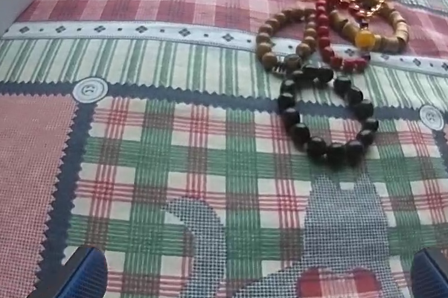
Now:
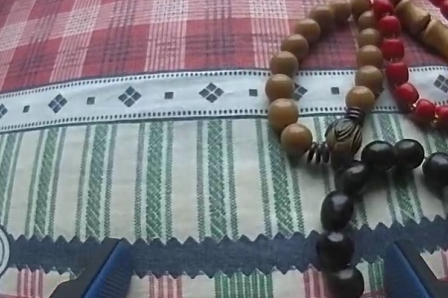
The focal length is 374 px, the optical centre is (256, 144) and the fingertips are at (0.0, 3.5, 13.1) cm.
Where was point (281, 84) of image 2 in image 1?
[263, 36]
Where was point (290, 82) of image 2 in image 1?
[268, 37]
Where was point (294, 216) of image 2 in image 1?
[266, 91]
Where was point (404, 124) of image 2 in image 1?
[325, 64]
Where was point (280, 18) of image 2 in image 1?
[265, 12]
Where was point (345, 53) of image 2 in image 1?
[297, 33]
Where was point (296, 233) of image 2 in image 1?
[267, 97]
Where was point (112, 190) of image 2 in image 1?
[174, 68]
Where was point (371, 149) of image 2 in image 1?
[306, 67]
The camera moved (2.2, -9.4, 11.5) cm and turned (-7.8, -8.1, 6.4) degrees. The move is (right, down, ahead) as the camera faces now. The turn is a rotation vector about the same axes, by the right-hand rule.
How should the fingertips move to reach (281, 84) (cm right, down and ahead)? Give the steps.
Match in image 1: (263, 36)
Lens distortion: small
Without the rotation = (263, 36) rotated by (7.8, 8.1, -6.4) degrees = (302, -26)
Disparity in y = -26 − 84 = -110 px
Pixels from centre = -26 − 144 = -170 px
Depth = (focal length × move down − pixels from centre × move ahead) / disparity = (374 × (-9.4) − (-170) × 11.5) / (-110) = (-3515.6 − (-1955)) / (-110) = -1560.6 / (-110) = 14.2 cm
Right of the camera = (x − centre x) × depth / focal length = (281 − 256) × 14.2 / 374 = 0.9 cm
Down from the camera = (y − centre y) × depth / focal length = (84 − 144) × 14.2 / 374 = -2.3 cm
From the fingertips = (right, down, depth) − fingertips = (0.9, -2.3, 14.2) − (0.0, 3.5, 13.1) = (0.9, -5.8, 1.1) cm
If I closed now, would that point be between the fingertips? no
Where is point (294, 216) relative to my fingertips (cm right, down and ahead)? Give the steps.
Match in image 1: (266, 91)
Lens distortion: small
Without the rotation = (266, 91) rotated by (7.8, 8.1, -6.4) degrees = (311, 33)
Disparity in y = 33 − 216 = -183 px
Pixels from centre = 33 − 144 = -111 px
Depth = (focal length × move down − pixels from centre × move ahead) / disparity = (374 × (-9.4) − (-111) × 11.5) / (-183) = (-3515.6 − (-1276.5)) / (-183) = -2239.1 / (-183) = 12.2 cm
Right of the camera = (x − centre x) × depth / focal length = (294 − 256) × 12.2 / 374 = 1.2 cm
Down from the camera = (y − centre y) × depth / focal length = (216 − 144) × 12.2 / 374 = 2.3 cm
From the fingertips = (right, down, depth) − fingertips = (1.2, 2.3, 12.2) − (0.0, 3.5, 13.1) = (1.2, -1.2, -0.9) cm
If I closed now, would that point be between the fingertips? maybe
